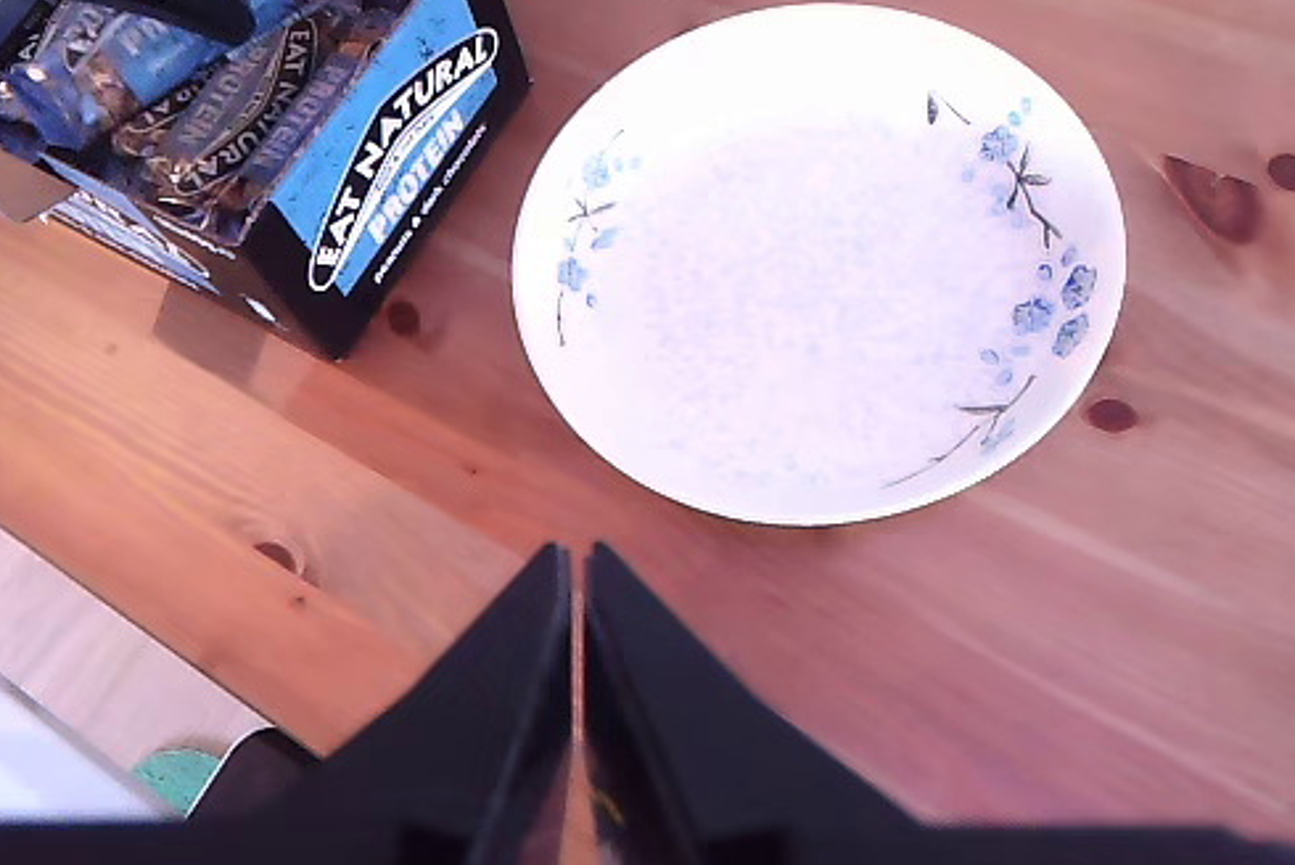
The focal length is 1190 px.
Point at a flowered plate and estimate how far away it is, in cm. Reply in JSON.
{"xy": [817, 276], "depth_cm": 41.4}
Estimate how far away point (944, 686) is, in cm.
35.4
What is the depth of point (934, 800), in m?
0.34
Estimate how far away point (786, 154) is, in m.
0.44
